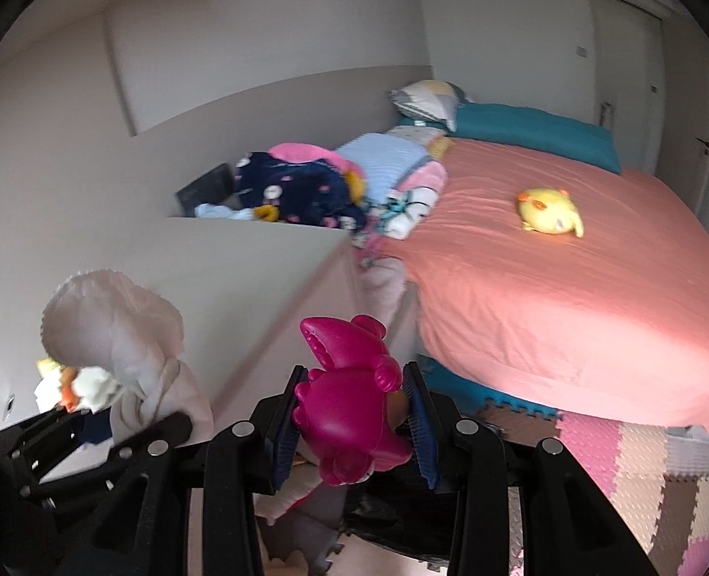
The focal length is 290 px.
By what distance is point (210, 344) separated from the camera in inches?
10.25

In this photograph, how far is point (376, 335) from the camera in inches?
4.82

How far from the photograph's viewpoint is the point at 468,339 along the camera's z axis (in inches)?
29.73

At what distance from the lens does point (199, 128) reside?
582 mm

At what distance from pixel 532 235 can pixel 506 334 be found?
1.032 ft

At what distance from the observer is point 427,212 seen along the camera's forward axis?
0.86 m

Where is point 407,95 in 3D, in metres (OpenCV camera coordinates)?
(0.306, -1.136, 1.437)

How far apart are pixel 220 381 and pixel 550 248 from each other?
84.6cm

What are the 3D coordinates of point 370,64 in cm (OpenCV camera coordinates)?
(8.3, -117.3, 120.1)

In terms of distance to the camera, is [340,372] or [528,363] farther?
[528,363]

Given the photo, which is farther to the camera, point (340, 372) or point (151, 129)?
point (151, 129)

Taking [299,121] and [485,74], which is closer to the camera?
[299,121]

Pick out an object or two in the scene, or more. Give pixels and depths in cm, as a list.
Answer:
- pink sheet (568, 287): 58.6 cm
- black trash bag (402, 518): 60.9 cm
- yellow plush (550, 211): 69.7 cm
- magenta plastic toy (349, 407): 8.4 cm

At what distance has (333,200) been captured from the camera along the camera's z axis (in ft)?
1.95

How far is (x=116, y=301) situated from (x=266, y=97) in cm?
87.1

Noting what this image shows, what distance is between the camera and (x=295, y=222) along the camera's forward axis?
0.59m

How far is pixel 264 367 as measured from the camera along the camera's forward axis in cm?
26.6

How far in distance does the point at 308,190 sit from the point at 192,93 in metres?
0.42
